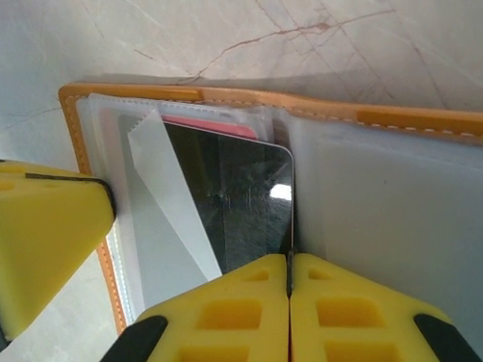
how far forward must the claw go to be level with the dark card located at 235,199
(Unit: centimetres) 1.0 centimetres
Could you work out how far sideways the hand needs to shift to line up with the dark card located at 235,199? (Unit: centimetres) 1.3 centimetres left
